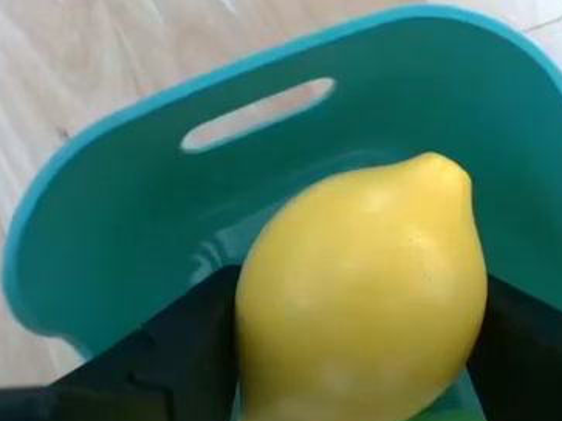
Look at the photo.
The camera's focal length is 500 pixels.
Question: Which has the larger distance to the camera, the surface at (397, 229) or the surface at (517, 245)?
a: the surface at (397, 229)
b: the surface at (517, 245)
Answer: b

Question: Depth reading at the surface at (364, 355)?
a: 351 millimeters
b: 78 millimeters
c: 166 millimeters
Answer: b

Question: Estimate how far from the lens the surface at (448, 75) is.
a: 425 millimeters
b: 266 millimeters
c: 167 millimeters
d: 105 millimeters
Answer: d

Question: From where this photo was taken, how far away is the surface at (87, 143)?
a: 84 millimeters
b: 178 millimeters
c: 377 millimeters
d: 797 millimeters
Answer: a

Question: what depth is the surface at (89, 307) at
a: 288 millimeters
b: 106 millimeters
c: 175 millimeters
Answer: b

Question: camera to the surface at (411, 64) distance pls
a: 147 millimeters
b: 104 millimeters
Answer: b

Question: how far between the surface at (517, 245) and the surface at (89, 307)
a: 99 millimeters
b: 45 millimeters
Answer: a

